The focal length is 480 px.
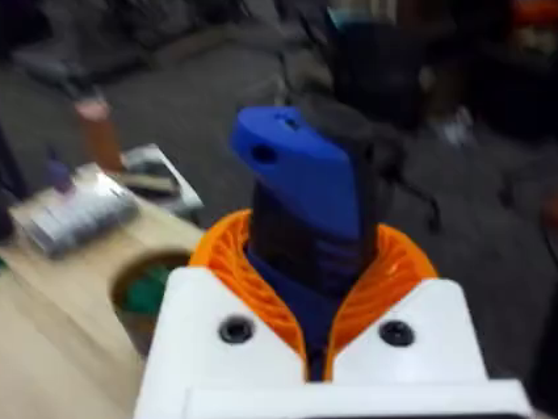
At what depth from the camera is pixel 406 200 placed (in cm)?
252.2

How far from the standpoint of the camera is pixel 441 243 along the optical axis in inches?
88.13

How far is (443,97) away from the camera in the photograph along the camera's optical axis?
3040mm

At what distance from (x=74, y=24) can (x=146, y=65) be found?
63.5cm

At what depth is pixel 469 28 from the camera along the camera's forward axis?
282.8cm

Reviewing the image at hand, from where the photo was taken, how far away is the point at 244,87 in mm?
3780

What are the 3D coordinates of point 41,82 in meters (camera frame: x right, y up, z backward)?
(-2.012, 1.084, -4.160)

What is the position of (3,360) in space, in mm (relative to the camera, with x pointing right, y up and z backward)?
(-400, -220, -719)

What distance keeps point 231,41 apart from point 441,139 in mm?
2582

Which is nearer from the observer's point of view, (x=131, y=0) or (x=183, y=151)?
(x=183, y=151)

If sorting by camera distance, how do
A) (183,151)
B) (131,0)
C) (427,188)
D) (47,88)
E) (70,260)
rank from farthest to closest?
1. (131,0)
2. (47,88)
3. (183,151)
4. (427,188)
5. (70,260)

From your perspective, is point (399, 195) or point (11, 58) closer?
point (399, 195)

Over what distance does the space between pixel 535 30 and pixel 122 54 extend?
3153 mm

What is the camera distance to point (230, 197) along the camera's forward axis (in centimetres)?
255.9

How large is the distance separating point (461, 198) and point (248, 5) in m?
3.106

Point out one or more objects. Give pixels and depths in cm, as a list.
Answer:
- screwdriver (298, 198): 15.0 cm

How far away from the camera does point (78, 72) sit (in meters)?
3.834

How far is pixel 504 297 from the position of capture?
1.946 metres
